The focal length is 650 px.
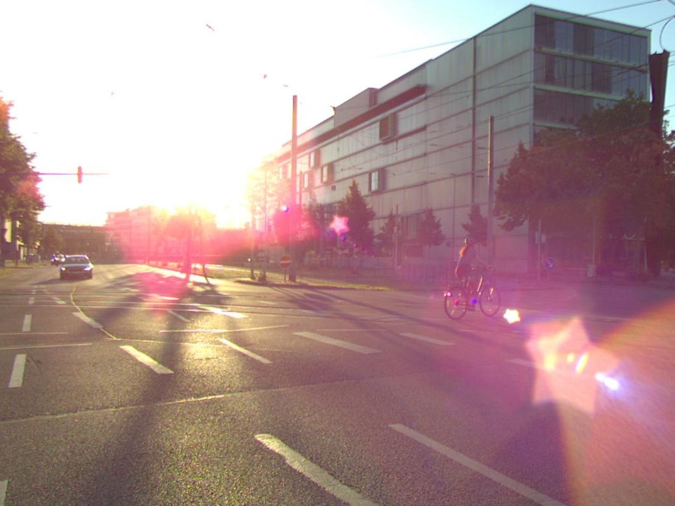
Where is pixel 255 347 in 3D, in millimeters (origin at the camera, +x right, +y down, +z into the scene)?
(-1281, 1448, 10475)

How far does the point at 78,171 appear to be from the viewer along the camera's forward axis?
3382 centimetres

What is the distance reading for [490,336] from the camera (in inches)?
436

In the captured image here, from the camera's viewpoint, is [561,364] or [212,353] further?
[212,353]

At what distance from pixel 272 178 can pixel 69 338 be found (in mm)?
21862

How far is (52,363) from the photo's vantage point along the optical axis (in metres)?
9.20

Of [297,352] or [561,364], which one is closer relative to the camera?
[561,364]

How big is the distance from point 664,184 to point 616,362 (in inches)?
1482

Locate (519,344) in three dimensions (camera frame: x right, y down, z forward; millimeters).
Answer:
(2878, 1404, 10181)

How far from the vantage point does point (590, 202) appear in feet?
144

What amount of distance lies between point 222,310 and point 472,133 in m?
61.4

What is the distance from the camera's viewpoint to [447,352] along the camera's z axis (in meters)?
9.58

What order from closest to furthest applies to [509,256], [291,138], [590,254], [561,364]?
1. [561,364]
2. [291,138]
3. [590,254]
4. [509,256]

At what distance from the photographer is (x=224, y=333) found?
1224cm

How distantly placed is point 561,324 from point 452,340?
11.9 ft

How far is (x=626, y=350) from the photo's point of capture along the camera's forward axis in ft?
30.6

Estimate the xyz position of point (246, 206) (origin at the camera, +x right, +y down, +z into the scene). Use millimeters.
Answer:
(-4425, -2221, 32793)

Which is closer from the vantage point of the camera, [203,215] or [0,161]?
[0,161]

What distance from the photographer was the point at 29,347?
10905mm

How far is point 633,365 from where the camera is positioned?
820 centimetres

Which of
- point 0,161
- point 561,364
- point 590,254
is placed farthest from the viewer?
point 590,254

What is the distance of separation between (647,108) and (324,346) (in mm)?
53700

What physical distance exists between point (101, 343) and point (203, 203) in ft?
125
